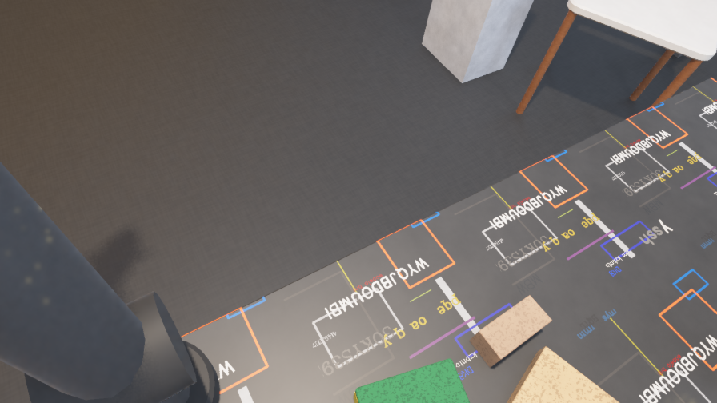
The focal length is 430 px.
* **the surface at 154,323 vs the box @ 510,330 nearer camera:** surface at 154,323
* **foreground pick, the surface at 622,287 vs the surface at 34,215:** surface at 34,215
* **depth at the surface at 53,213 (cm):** 126.8
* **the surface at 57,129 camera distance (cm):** 144.4
